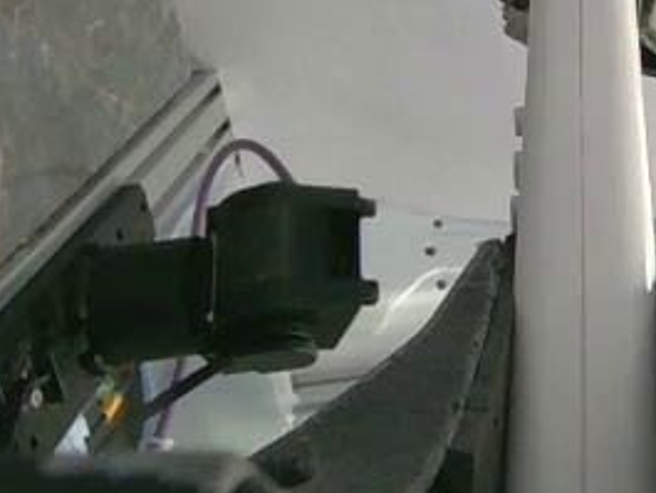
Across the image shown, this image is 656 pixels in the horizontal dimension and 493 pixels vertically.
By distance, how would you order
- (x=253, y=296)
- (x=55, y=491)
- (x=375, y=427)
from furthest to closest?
(x=253, y=296) > (x=375, y=427) > (x=55, y=491)

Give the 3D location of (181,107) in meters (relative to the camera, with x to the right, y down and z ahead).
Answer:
(-0.098, -0.099, 0.793)

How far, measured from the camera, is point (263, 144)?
0.871m

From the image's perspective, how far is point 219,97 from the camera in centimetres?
86.7

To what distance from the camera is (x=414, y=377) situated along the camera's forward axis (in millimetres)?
98

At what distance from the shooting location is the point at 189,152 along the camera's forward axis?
2.623 feet

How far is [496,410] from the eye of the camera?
93 millimetres

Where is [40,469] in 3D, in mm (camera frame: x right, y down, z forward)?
(-9, 7, 39)

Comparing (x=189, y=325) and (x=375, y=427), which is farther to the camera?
(x=189, y=325)

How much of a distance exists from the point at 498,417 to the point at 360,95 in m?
0.766

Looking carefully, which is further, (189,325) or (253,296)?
(189,325)

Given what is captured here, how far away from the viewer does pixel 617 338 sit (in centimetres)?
10.9

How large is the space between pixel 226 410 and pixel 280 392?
0.276ft

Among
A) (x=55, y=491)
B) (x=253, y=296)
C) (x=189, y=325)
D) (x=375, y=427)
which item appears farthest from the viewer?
(x=189, y=325)

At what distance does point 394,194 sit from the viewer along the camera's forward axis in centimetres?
88.5

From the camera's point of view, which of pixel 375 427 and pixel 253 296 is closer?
pixel 375 427

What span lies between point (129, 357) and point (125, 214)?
0.099 metres

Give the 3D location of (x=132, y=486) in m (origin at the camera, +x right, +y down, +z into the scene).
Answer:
(-0.006, 0.007, 0.038)

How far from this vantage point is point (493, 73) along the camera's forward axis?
0.822 metres

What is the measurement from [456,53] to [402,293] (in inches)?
12.70

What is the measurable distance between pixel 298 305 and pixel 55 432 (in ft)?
0.417

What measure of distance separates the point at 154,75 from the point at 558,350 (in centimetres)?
67.7

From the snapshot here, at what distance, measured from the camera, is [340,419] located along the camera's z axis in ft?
0.293
